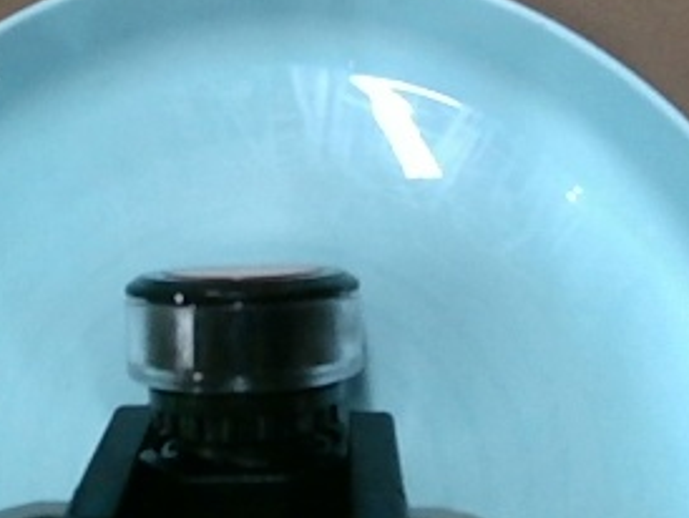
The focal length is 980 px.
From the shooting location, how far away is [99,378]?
0.175 metres

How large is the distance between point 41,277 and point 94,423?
0.027 metres

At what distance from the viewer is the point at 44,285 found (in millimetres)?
175

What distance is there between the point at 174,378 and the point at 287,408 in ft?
0.053

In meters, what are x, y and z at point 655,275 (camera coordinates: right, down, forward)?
(0.052, 0.002, 0.168)

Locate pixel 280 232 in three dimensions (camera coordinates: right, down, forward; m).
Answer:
(-0.011, -0.005, 0.173)

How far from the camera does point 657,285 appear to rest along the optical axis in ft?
0.553

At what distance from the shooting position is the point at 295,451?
0.141 meters

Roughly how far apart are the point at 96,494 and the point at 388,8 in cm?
8.9

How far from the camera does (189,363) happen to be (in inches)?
5.37

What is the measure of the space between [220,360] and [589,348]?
6.9 cm

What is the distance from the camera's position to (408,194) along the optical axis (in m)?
0.172

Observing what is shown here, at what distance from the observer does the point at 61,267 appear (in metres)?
0.174

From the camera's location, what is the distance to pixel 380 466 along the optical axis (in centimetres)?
14.5

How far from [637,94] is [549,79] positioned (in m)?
0.014

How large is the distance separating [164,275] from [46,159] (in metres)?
0.043

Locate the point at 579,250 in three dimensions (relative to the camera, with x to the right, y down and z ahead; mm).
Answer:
(40, -2, 170)

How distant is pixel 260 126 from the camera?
17.2cm
